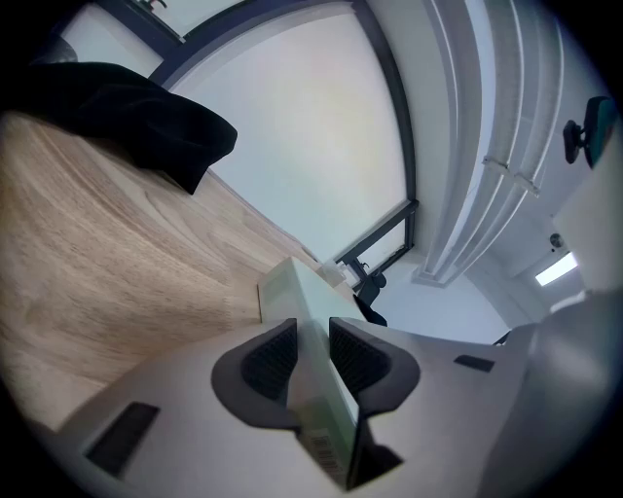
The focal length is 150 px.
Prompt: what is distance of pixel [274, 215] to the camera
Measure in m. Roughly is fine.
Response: 0.86 m

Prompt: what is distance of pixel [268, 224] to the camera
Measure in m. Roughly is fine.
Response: 0.38 m

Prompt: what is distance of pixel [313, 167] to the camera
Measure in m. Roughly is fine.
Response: 0.76 m

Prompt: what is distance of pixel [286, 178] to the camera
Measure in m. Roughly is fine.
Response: 0.74 m

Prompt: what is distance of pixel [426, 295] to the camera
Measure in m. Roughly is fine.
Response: 2.20 m

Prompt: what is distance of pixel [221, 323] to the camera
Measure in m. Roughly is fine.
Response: 0.10 m

